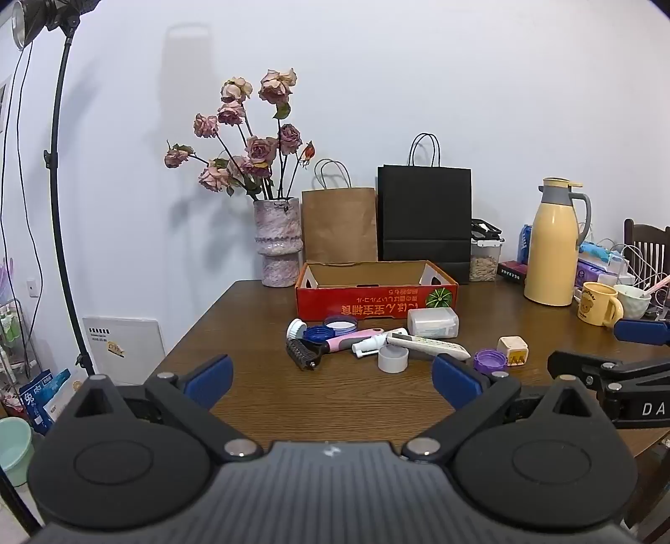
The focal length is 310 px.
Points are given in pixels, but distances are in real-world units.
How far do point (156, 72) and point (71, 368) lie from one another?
4.541 ft

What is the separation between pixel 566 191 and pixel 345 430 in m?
0.728

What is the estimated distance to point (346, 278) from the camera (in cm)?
84.3

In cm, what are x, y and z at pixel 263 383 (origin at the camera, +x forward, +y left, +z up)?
(42.2, 10.0, -14.9)

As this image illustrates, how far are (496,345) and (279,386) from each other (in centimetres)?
38.2

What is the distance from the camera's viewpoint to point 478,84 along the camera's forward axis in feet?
2.627

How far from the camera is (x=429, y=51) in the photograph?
2.540 feet

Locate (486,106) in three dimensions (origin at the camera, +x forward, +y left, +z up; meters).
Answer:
(0.822, -0.501, 0.565)

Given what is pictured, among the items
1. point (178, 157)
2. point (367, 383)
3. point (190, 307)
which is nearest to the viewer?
point (367, 383)

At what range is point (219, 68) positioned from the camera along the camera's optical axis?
0.790m

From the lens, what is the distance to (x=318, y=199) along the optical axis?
87.2 centimetres

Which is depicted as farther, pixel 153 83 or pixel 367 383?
pixel 153 83

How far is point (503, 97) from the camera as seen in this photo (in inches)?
31.81

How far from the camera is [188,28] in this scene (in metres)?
0.735

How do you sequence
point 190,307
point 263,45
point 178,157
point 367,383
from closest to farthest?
point 367,383, point 178,157, point 263,45, point 190,307

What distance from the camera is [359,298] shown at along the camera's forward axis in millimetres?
617

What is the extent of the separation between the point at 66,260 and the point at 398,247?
130.4 centimetres

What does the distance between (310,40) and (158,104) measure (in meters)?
0.542

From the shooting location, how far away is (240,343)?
543mm

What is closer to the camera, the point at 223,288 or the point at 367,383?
the point at 367,383

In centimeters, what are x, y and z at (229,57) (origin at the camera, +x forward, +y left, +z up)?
(78.0, 33.5, 71.5)

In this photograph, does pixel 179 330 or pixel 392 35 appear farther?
pixel 179 330

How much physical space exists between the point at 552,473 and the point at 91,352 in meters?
1.547
